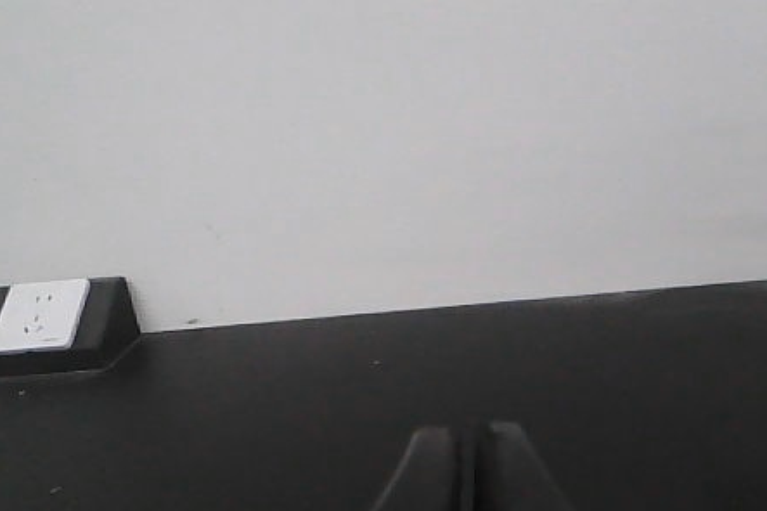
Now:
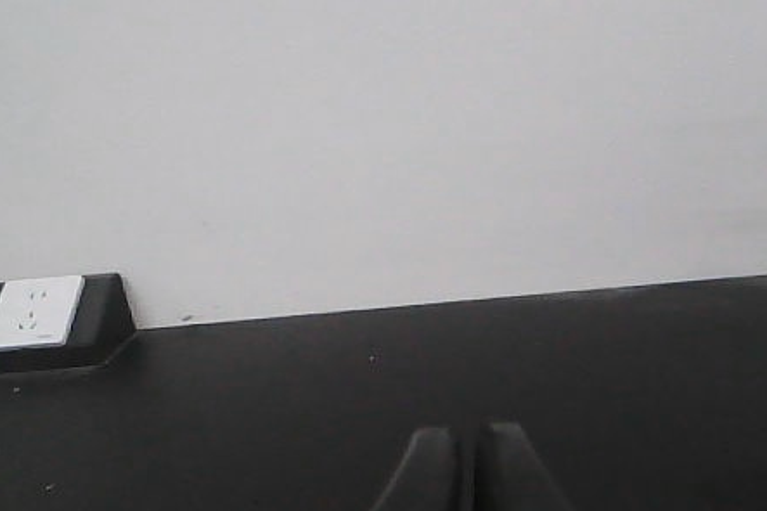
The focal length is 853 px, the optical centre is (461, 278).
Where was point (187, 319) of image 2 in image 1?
[192, 323]
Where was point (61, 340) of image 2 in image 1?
[66, 343]
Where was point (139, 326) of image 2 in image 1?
[144, 330]
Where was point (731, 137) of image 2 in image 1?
[736, 142]
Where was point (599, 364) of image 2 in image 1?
[604, 369]
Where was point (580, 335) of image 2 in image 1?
[585, 339]
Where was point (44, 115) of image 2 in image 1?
[50, 118]
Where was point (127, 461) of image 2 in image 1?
[131, 464]
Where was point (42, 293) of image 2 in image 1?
[48, 296]
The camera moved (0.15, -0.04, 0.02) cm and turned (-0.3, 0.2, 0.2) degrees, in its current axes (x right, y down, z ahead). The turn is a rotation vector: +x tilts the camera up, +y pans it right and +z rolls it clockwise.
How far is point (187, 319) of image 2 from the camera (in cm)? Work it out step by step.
Match in image 1: (192, 323)
Lens distortion: small
Corrected for the turn = (192, 323) rotated by (0.3, -0.2, -0.2) degrees = (189, 320)
Shift in x = 189 - 187 = 2 px, too small to triangulate
Depth by eye: about 95.3 cm
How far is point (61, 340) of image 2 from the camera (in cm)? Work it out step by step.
Match in image 1: (66, 343)
Lens distortion: small
Corrected for the turn = (66, 343) rotated by (0.3, -0.2, -0.2) degrees = (63, 340)
Shift in x = 63 - 61 = 2 px, too small to triangulate
Depth by eye: about 86.6 cm
